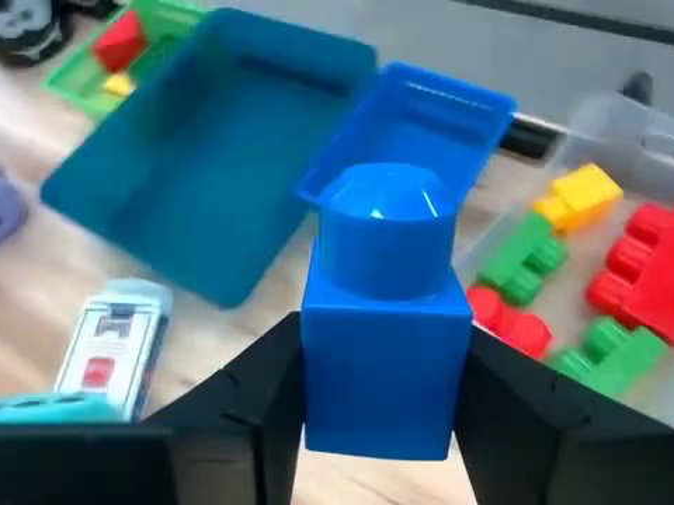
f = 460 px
* **range to the spot at (437, 449) (mm):** 94
* **the spot at (504, 338)-the spot at (301, 143) closer to camera:** spot at (504, 338)
* **the spot at (301, 143)–the spot at (364, 403) distance (mm):** 368
* **spatial distance the spot at (504, 338) to the spot at (287, 323) (mm):** 221
* **lens-to-spot at (122, 114) distance (mm):** 394
* **true distance the spot at (184, 333) to the spot at (122, 114) (mm):** 200
* **the spot at (364, 403) observed depth (mm):** 89
